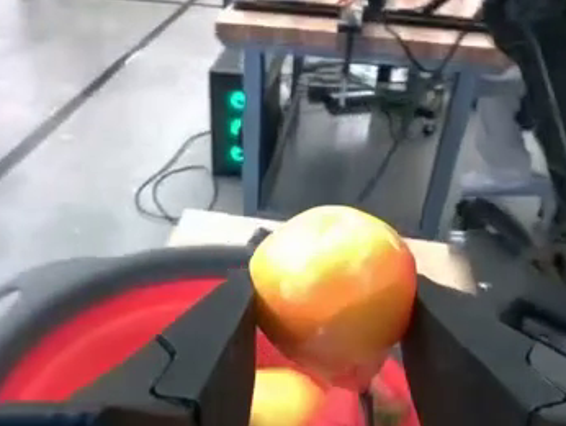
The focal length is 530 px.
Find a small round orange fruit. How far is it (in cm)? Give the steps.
Pixel: (332, 264)
Edge pixels: (286, 353), (381, 220)
Size in pixels = sqrt((381 - 286)^2 + (353 - 220)^2) = 163 px
Actual size: about 3.0 cm
Distance from the camera = focal length * actual size / size in pixels = 530 * 3.0 / 163 = 9.8 cm
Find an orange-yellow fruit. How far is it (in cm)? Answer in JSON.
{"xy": [285, 400], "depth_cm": 24.3}
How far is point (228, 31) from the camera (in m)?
1.358
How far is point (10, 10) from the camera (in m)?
3.936
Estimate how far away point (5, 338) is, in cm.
21.8
